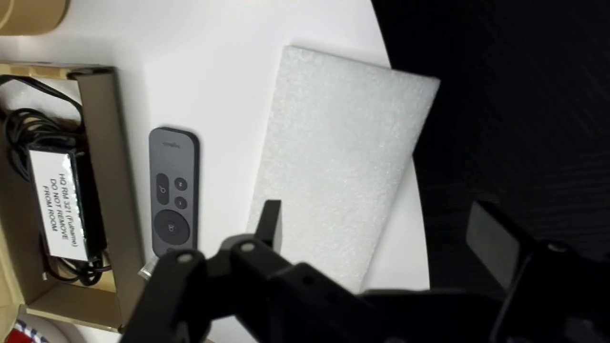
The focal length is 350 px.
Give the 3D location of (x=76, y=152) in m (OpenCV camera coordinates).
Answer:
(-0.192, -0.017, 0.290)

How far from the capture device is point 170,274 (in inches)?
3.92

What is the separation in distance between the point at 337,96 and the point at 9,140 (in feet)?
1.024

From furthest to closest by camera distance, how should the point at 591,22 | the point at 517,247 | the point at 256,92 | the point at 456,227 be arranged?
1. the point at 456,227
2. the point at 591,22
3. the point at 256,92
4. the point at 517,247

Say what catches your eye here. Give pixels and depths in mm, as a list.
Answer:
- labelled adapter [59,204]: 308 mm
- grey remote [173,190]: 328 mm

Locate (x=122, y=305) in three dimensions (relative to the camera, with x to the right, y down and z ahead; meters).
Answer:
(-0.184, 0.132, 0.348)

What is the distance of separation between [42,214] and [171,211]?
11.1 cm

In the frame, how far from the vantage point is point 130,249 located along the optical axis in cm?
35.4

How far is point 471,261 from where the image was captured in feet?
3.538

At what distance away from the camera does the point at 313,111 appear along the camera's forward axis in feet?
0.914

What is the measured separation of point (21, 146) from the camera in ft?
1.085

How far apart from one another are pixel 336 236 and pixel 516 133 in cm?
83.5

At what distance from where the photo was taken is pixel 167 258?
0.107m

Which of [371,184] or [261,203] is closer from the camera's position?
[371,184]

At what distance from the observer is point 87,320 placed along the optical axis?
0.365 metres

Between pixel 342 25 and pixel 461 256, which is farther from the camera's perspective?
pixel 461 256

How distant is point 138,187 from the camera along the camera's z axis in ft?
1.142

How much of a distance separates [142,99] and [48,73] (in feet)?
0.225
